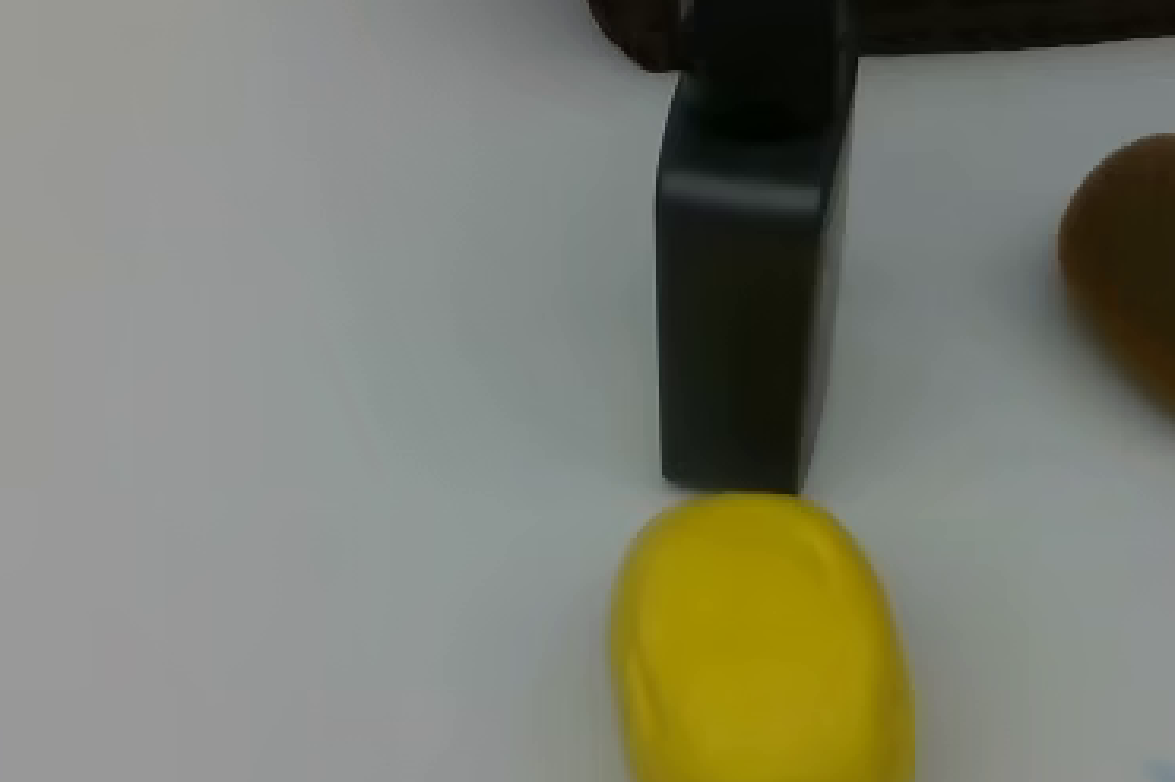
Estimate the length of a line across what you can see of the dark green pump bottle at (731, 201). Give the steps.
Physical span ≈ 3.5 cm
Endpoints: (658, 195), (844, 211)
Span in the image = sqrt((844 - 658)^2 + (211 - 195)^2) = 187 px
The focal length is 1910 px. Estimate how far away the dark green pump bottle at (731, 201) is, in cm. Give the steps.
Distance from the camera = focal length * physical span / span in the image = 1910 * 3.5 / 187 = 35.7 cm
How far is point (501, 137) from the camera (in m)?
0.508
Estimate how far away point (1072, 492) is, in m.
0.447
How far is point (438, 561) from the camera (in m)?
0.428
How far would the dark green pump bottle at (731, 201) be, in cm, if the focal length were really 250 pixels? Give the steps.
Distance from the camera = focal length * physical span / span in the image = 250 * 3.5 / 187 = 4.7 cm
